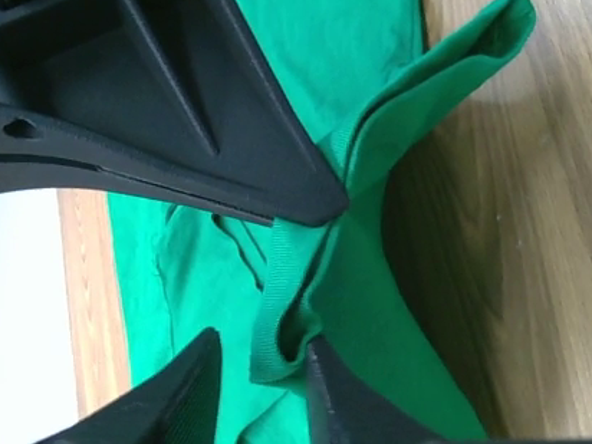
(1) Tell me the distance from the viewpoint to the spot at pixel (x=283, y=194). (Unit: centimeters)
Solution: 15.0 cm, roughly.
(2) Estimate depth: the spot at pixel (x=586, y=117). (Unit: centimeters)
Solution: The depth is 23.3 cm.
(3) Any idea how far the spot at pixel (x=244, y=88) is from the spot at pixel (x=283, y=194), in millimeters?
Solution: The distance is about 32 mm.
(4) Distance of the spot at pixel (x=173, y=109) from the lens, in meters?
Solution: Approximately 0.151 m.
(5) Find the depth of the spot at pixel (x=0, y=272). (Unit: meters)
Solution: It's about 0.648 m away.
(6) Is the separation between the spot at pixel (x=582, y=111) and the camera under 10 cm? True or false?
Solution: false
